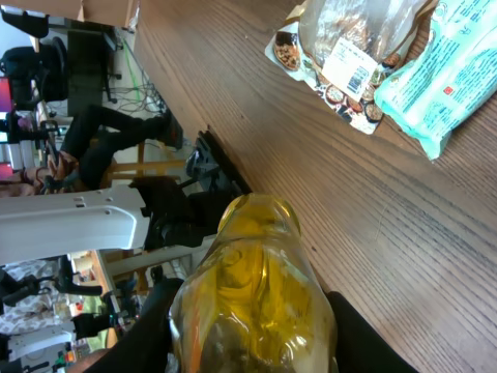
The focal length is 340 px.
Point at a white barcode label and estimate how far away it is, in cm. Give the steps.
Pixel: (350, 66)
Opposite edges: (338, 86), (361, 51)
Span in the image = sqrt((361 - 338)^2 + (86 - 51)^2) = 42 px
Actual span: about 3.7 cm
Depth = focal length * actual span / span in the image = 340 * 3.7 / 42 = 30.0 cm
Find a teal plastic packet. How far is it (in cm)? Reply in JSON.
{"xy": [488, 32], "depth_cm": 22.3}
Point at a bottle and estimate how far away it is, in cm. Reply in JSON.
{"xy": [253, 321], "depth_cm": 6.9}
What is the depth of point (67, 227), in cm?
34.2
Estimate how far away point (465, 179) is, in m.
0.266
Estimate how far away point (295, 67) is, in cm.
36.1
